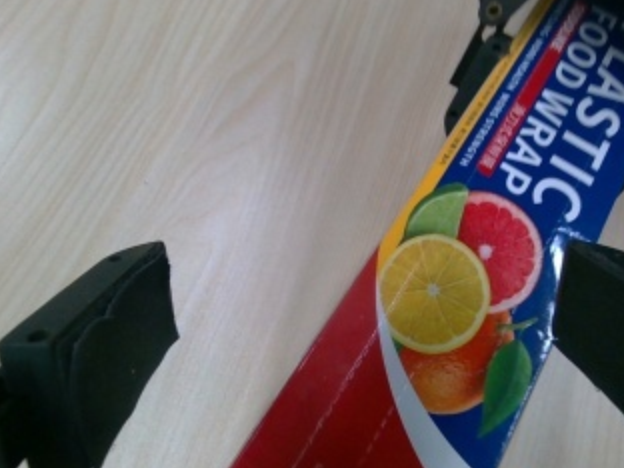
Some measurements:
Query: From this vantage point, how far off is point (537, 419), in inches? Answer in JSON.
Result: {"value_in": 8.3}
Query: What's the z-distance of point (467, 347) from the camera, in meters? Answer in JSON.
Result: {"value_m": 0.112}
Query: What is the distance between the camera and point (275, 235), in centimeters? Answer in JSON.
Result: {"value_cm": 23.2}
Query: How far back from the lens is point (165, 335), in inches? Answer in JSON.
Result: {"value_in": 3.6}
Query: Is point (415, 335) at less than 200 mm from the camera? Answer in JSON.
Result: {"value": true}
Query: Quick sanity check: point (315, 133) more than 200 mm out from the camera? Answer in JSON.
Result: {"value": true}
